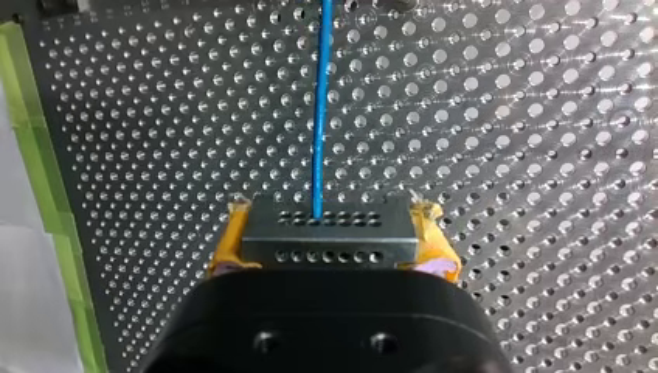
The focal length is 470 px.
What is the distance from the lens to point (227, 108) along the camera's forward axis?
396 millimetres

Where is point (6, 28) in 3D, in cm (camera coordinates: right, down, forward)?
(-31.3, -16.5, 45.1)

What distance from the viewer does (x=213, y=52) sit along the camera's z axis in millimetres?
388

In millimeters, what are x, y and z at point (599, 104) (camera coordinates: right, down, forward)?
(176, -62, 307)

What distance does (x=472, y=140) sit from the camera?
339mm

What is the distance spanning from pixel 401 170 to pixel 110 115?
280 mm

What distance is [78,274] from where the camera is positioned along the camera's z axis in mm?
526

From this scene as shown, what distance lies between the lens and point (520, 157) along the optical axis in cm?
33.9

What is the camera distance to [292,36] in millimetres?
360

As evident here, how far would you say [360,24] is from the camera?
0.333m

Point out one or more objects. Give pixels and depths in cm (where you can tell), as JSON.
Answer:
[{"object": "blue cable", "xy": [320, 117]}, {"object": "grey metal connector", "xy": [326, 241], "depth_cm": 10.9}]

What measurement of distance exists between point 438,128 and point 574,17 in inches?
4.22

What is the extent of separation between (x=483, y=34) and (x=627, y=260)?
0.189 meters

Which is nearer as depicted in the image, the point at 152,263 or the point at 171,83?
the point at 171,83

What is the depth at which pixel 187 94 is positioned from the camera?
40.6cm

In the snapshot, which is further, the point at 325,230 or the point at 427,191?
the point at 427,191

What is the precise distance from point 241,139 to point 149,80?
10.0 cm

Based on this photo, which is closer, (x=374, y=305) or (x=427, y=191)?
(x=374, y=305)
